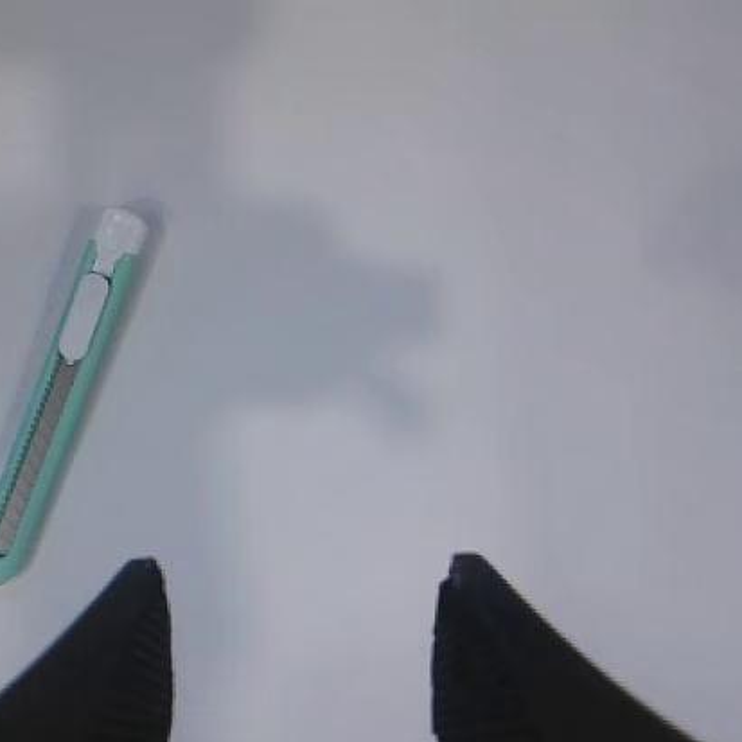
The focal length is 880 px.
left or right from the jaws to the green knife	left
the green knife forward distance from tips along the gripper's axis	15.9 centimetres
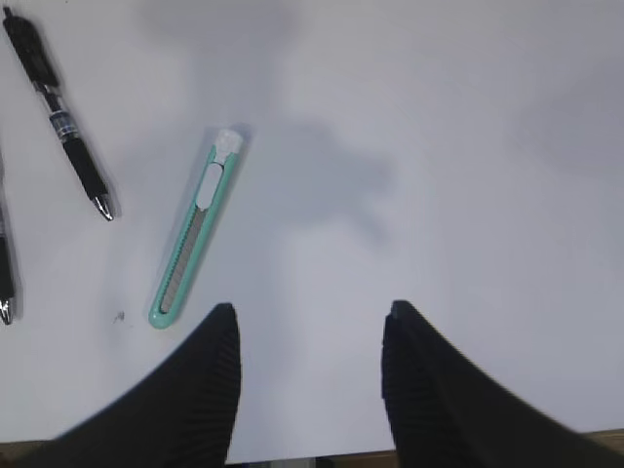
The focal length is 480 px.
left or right from the jaws to the knife seen at (x=192, y=253)	left
the knife seen at (x=192, y=253) forward distance from tips along the gripper's axis	15.7 centimetres
